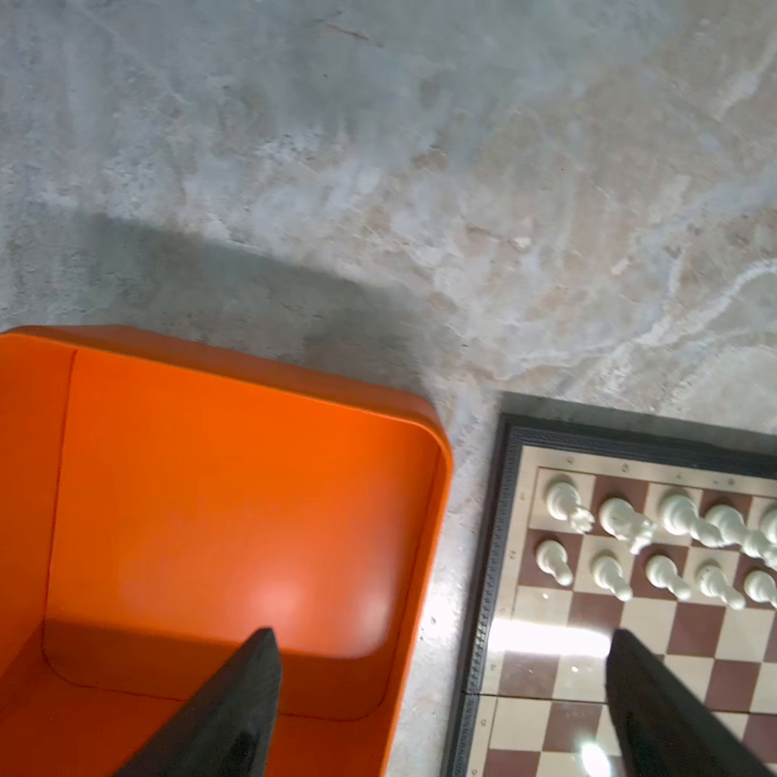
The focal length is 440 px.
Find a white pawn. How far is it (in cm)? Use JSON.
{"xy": [551, 554], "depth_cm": 22.5}
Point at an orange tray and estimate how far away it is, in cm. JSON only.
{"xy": [193, 495], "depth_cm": 22.5}
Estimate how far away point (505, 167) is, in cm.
21.9
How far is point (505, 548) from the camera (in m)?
0.23
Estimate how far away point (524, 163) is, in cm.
21.9
